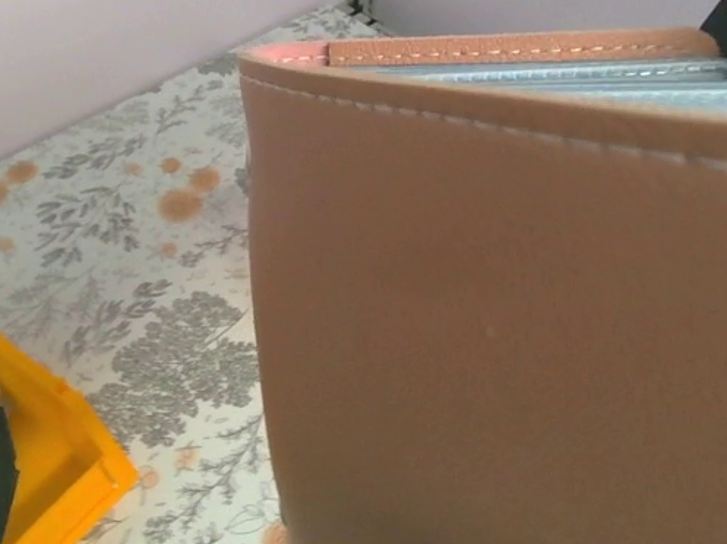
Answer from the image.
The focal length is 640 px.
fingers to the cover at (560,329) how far Around 4.9 cm
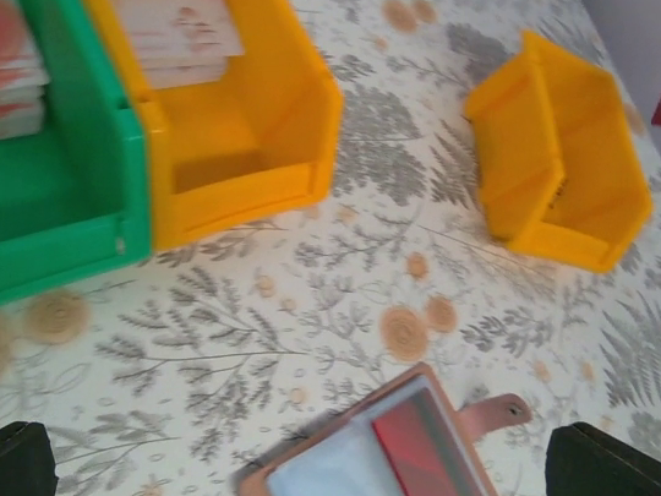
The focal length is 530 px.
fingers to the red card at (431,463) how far Around 26.0 cm
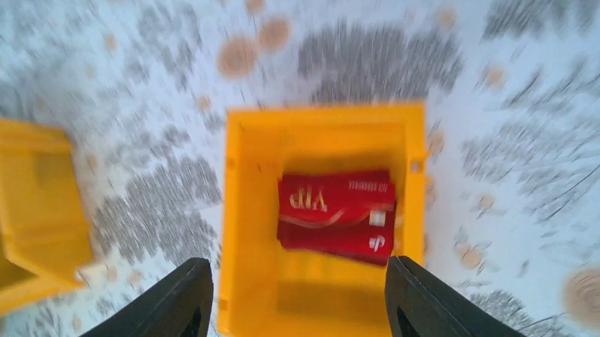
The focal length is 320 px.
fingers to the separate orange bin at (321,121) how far Around 11.1 cm
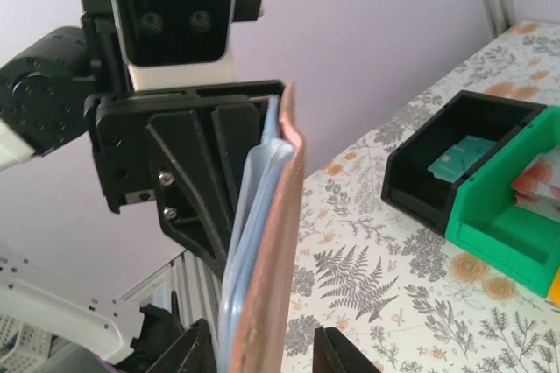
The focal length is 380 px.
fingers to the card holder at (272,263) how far Around 2.3 cm
